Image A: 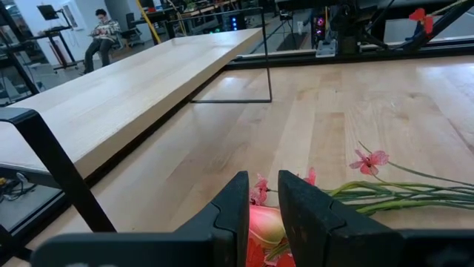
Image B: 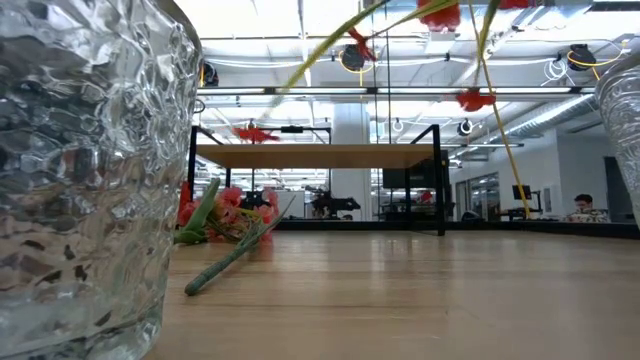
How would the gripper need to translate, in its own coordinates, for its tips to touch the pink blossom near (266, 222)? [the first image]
1.1 cm right, 7.4 cm down, 5.9 cm forward
